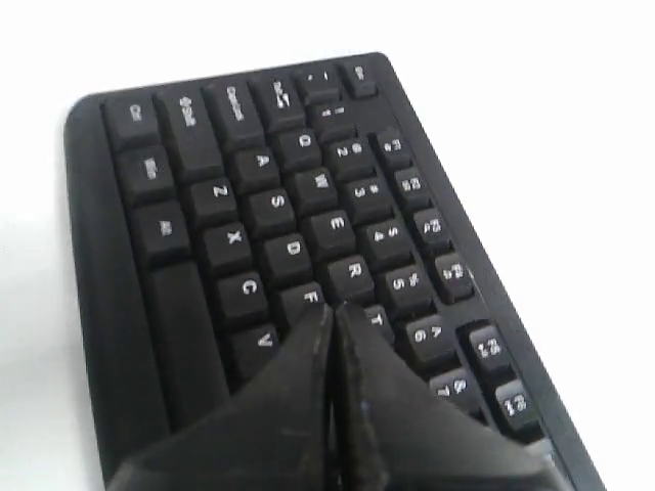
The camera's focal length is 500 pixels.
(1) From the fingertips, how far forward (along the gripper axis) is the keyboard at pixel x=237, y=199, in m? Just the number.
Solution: 0.078
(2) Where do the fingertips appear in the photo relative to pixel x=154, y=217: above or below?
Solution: below
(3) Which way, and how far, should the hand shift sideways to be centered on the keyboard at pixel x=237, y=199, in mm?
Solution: left 34
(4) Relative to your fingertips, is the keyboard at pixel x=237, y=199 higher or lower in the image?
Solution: higher
